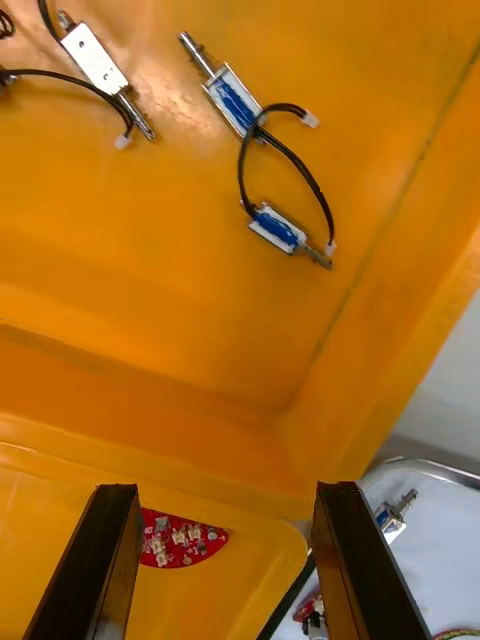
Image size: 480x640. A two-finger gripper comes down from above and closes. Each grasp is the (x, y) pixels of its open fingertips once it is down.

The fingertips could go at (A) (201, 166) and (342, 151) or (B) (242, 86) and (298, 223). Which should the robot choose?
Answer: A

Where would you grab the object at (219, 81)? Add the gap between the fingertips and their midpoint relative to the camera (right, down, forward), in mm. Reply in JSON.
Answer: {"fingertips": [[204, 181], [339, 150]], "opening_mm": 70, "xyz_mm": [21, -73, 200]}

